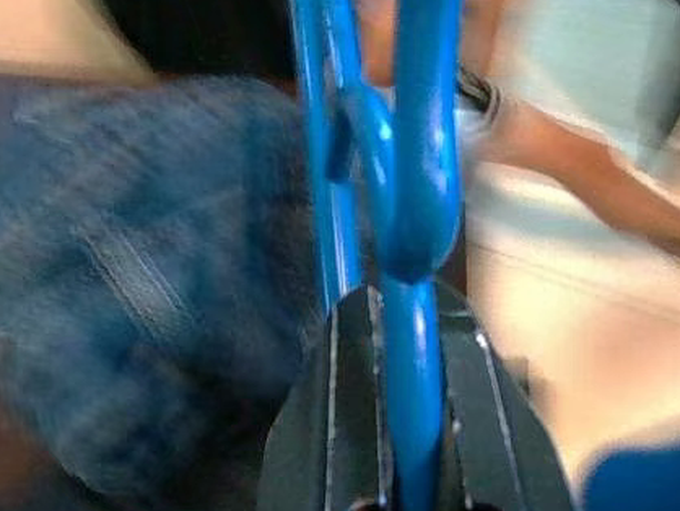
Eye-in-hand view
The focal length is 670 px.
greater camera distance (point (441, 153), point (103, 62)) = point (103, 62)
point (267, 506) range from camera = 7.1 cm
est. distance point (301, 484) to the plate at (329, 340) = not in the image
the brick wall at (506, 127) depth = can't see any brick wall
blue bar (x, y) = (410, 150)
